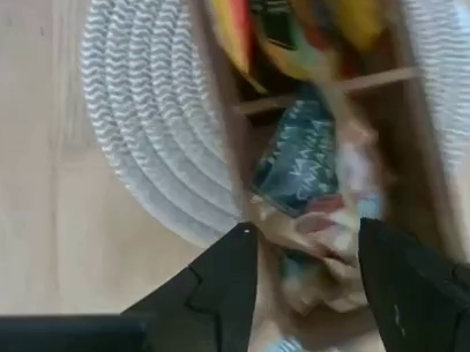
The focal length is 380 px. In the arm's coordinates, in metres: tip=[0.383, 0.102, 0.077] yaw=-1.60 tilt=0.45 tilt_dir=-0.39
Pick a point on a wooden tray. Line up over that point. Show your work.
Wooden tray: pixel (385, 91)
Going straight down, the gripper lands at: (294, 224)
Gap right in the image ~ 0.039 m
Gap up in the image ~ 0.049 m
Image right, in the arm's axes = (cos(yaw), sin(yaw)) = (cos(-1.60), sin(-1.60)) = (-0.029, -1.000)
Image up, in the arm's axes = (-sin(yaw), cos(yaw)) = (1.000, -0.029)
Move = gap right * image right + gap up * image up = 0.039 * (-0.029, -1.000) + 0.049 * (1.000, -0.029) = (0.048, -0.040) m
Target = tip + move = (0.383, 0.102) + (0.048, -0.040) = (0.431, 0.062) m
Length of the move = sqrt(0.048**2 + (-0.040)**2) = 0.062 m
Already lined up (within 0.02 m)? 0.062 >= 0.02, so no
